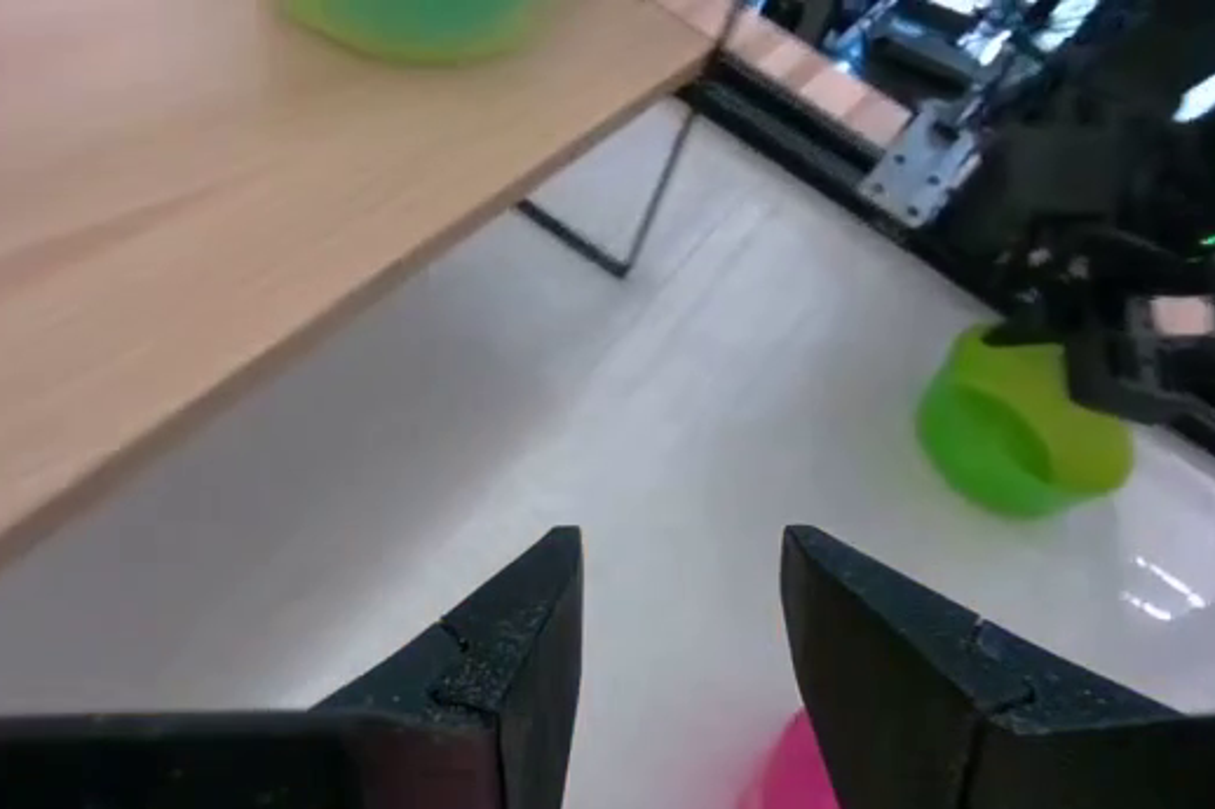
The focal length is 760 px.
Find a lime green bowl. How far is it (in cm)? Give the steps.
Pixel: (1033, 456)
Endpoints: (950, 353), (1077, 501)
Apparent span = √((1077 − 950)² + (501 − 353)²) = 195 px
Real span ≈ 11.2 cm
Distance from the camera = focal length × real span ÷ apparent span = 760 × 11.2 ÷ 195 = 43.7 cm
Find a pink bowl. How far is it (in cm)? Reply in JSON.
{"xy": [786, 807], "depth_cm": 31.1}
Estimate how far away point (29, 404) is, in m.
0.162
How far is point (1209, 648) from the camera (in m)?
0.443
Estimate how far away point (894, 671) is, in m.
0.073
